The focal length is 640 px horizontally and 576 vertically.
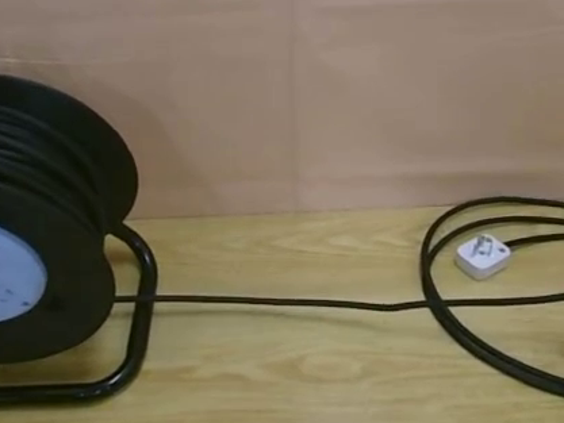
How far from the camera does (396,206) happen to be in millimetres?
751

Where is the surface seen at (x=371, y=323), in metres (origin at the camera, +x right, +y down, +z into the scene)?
(0.083, 0.113, 0.619)

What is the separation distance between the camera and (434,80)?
0.61m

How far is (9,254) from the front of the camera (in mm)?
460

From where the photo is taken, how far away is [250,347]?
60.3cm

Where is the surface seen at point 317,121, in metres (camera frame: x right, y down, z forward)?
(0.036, -0.102, 0.651)

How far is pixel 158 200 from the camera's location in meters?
0.72

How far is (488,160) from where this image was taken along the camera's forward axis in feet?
2.31

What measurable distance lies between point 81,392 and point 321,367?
21.0 cm

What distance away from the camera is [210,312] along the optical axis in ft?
2.08

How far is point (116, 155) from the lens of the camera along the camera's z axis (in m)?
0.55

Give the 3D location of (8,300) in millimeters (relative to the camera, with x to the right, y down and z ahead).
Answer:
(-207, 73, 494)

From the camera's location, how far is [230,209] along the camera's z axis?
74.3 cm
